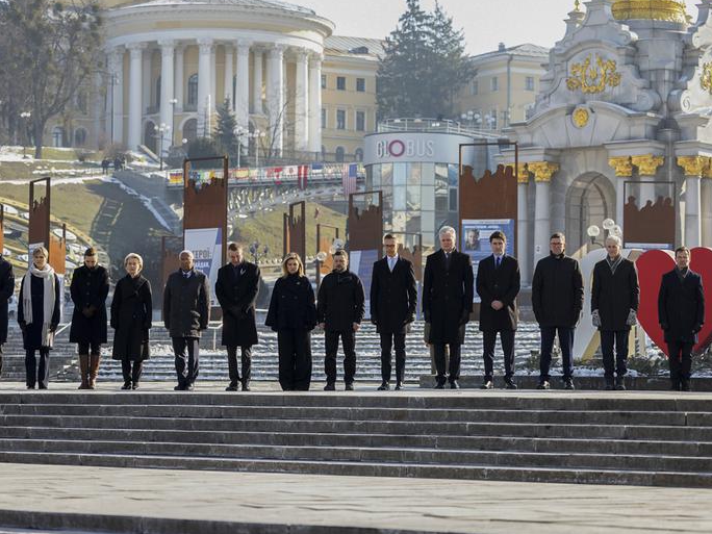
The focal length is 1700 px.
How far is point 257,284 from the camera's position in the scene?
19.8m

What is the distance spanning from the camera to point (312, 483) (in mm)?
13798

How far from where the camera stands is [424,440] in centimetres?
1532

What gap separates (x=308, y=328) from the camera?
19.5m

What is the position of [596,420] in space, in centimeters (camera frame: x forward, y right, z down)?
(1531, 217, 138)

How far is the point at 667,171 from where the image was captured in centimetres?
4237

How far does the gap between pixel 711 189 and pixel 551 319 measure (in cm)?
2436

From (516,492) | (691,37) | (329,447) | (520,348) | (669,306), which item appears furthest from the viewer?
(691,37)

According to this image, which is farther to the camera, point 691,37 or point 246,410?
point 691,37

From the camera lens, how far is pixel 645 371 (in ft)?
68.6

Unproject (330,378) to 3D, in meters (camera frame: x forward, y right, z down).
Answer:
(19.38, -0.29, 1.27)

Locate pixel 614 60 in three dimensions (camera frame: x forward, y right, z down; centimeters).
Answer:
(4265, 649, -517)

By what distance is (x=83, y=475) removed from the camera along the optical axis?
1460cm

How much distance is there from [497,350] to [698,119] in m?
16.2

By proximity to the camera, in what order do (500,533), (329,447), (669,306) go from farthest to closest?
(669,306), (329,447), (500,533)

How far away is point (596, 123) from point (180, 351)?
24597 millimetres

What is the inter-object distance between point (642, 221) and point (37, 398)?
55.5 ft

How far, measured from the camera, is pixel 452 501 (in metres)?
12.2

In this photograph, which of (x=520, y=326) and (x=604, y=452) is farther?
(x=520, y=326)

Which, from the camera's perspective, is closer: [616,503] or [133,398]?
[616,503]

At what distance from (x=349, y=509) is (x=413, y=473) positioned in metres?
2.80

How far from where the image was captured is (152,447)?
1613 cm

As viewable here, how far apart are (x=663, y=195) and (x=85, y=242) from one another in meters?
39.7
